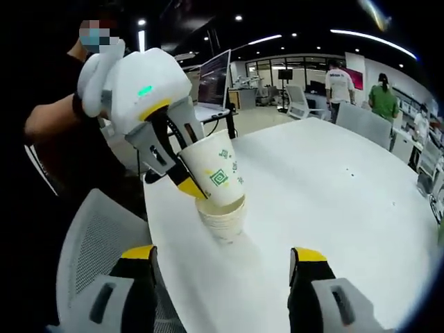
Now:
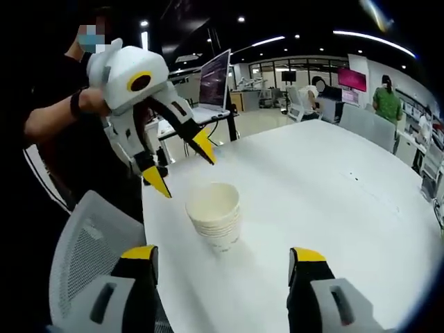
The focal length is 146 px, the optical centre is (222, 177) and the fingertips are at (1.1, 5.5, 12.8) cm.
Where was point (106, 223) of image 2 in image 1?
[111, 220]
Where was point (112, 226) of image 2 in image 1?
[116, 223]
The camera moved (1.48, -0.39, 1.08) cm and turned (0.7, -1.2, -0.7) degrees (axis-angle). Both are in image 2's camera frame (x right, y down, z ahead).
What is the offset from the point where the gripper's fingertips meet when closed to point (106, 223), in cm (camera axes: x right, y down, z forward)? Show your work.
Match in image 1: (111, 220)
Lens distortion: too large to triangulate
Depth ~ 21.9 cm
Right of the camera ~ -23.9 cm
Down from the camera ~ 9.5 cm
Offset = (right, down, depth) - fingertips = (-23.9, 9.5, 21.9) - (1.1, 5.5, 12.8) = (-25.0, 4.0, 9.1) cm
If I closed now, would that point be between the fingertips? no
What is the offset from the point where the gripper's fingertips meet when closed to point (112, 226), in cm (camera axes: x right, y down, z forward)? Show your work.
Match in image 1: (116, 223)
Lens distortion: too large to triangulate
Depth ~ 23.0 cm
Right of the camera ~ -23.3 cm
Down from the camera ~ 10.3 cm
Offset = (right, down, depth) - fingertips = (-23.3, 10.3, 23.0) - (1.1, 5.5, 12.8) = (-24.4, 4.8, 10.2) cm
If I closed now, would that point be between the fingertips? no
